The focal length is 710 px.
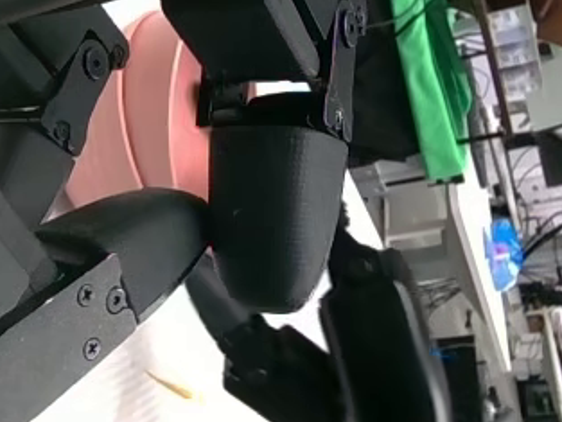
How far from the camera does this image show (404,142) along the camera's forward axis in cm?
117.2

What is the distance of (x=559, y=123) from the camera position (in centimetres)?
148.7

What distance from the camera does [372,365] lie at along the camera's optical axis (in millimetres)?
255

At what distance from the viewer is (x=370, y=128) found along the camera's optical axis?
115.5cm

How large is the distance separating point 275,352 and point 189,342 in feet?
0.484

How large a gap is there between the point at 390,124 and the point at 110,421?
34.74 inches

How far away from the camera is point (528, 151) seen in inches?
141.35

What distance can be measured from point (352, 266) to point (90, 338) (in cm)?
16.4

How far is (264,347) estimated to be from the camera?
0.276 m

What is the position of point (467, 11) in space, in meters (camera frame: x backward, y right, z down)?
(-1.199, 0.321, -0.343)

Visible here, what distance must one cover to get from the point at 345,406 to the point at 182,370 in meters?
0.161

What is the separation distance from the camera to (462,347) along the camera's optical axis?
2.872 m

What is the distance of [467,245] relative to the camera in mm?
1427

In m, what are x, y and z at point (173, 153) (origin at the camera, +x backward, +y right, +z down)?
(-0.282, -0.043, -0.023)

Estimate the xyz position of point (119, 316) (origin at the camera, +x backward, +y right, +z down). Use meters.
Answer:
(-0.110, -0.025, 0.016)

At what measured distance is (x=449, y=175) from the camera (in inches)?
47.16

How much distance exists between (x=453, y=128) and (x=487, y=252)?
1.682 ft

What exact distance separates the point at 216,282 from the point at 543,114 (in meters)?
1.390
